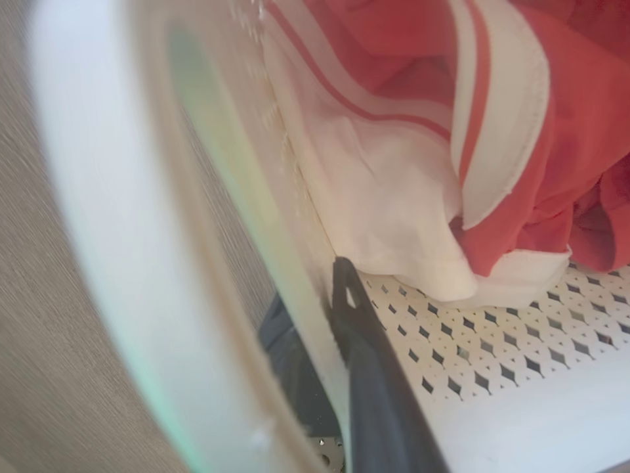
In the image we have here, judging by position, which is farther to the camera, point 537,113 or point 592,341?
point 592,341

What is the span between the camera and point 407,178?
132 mm

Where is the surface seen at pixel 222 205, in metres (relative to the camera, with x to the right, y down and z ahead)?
(-0.093, -0.031, 0.326)

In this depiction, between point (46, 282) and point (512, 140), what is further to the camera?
point (46, 282)

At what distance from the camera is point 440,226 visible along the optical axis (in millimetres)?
127

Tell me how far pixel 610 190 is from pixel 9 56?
1.460 ft

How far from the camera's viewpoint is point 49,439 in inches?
17.13

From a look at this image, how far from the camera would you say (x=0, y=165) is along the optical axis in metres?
0.30

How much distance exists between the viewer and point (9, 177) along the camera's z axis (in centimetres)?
30.9

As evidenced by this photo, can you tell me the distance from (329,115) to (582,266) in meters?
0.15

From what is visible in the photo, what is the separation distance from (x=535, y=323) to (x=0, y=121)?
17.40 inches

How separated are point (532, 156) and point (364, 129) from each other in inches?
2.76

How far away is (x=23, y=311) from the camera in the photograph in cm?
36.0

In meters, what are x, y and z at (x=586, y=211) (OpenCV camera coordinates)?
(0.126, -0.012, 0.141)

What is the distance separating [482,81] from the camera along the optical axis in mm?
79

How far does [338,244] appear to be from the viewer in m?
0.15

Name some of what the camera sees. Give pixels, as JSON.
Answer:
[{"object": "white handle", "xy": [102, 230]}]

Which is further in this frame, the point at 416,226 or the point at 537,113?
the point at 416,226
